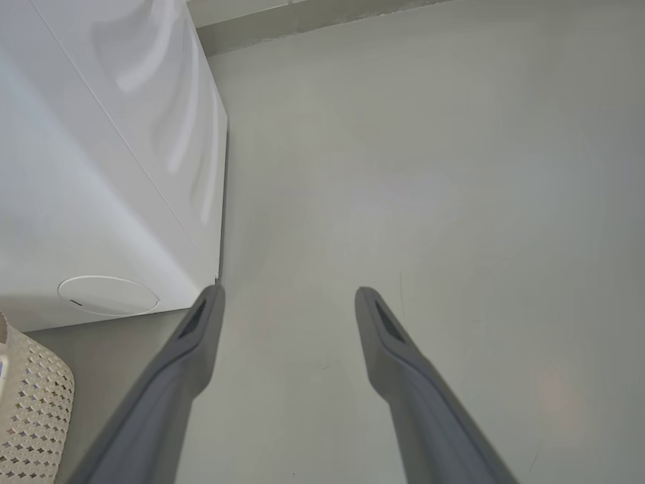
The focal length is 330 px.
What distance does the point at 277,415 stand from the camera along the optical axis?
1.117 ft

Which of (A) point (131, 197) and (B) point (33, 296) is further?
(B) point (33, 296)

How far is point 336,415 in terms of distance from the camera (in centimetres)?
33.6

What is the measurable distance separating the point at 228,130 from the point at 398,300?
46.5cm

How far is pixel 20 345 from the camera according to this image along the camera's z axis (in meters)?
0.30

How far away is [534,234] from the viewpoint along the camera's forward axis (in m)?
0.42

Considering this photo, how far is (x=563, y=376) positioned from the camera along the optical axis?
0.33 m

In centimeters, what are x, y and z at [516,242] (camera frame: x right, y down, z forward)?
(23.0, 0.0, 42.1)

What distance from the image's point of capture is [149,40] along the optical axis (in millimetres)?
323

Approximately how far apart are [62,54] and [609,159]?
2.035 feet

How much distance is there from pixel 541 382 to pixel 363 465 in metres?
0.19

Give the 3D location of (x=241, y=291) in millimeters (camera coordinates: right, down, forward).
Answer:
(-106, 66, 429)

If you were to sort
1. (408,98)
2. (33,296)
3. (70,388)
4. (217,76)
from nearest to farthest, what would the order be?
(33,296), (70,388), (408,98), (217,76)

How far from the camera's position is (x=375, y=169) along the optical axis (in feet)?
1.71

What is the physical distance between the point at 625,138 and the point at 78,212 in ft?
2.22

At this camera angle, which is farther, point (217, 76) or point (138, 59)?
point (217, 76)

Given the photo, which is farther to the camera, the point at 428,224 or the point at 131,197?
the point at 428,224

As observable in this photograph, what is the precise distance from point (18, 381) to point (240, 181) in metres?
0.40

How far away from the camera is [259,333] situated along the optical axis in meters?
0.40

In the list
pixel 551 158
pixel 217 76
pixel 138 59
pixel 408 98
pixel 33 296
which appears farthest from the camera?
pixel 217 76

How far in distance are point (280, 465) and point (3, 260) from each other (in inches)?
13.12

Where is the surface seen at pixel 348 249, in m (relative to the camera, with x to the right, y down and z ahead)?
(0.034, 0.009, 0.446)

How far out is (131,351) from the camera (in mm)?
400
